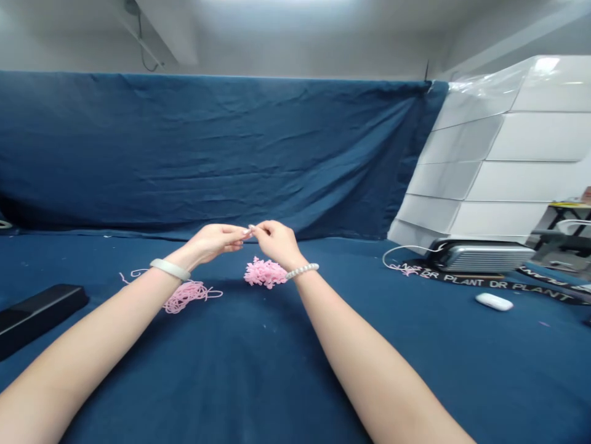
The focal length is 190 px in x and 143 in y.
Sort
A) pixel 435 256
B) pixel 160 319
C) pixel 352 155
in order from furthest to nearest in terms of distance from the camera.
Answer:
pixel 352 155
pixel 435 256
pixel 160 319

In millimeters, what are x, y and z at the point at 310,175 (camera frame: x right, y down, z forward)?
(48, -211, 687)

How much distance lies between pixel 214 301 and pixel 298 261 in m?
0.217

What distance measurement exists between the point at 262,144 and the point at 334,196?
338mm

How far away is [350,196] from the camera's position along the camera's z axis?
755 mm

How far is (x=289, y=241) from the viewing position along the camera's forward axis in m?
0.324

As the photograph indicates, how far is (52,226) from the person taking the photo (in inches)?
21.25

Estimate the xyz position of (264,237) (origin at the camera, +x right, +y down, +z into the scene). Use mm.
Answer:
(-53, 36, 321)

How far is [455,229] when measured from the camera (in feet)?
2.125

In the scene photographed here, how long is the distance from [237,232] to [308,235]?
503 millimetres

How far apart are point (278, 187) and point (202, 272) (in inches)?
17.14

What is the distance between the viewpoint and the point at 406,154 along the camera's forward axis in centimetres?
72.2

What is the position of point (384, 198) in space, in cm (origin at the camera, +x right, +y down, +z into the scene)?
(31.6, -11.4, 79.7)

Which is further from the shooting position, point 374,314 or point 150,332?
point 374,314

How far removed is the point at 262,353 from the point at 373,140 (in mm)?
760

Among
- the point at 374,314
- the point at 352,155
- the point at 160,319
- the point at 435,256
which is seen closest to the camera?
the point at 160,319

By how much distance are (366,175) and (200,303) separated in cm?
70.5

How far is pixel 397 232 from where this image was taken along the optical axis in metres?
0.856

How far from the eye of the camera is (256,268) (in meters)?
0.489

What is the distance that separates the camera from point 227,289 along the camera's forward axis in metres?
0.405

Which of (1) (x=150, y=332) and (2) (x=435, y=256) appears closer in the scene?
(1) (x=150, y=332)

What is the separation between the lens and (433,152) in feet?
2.270
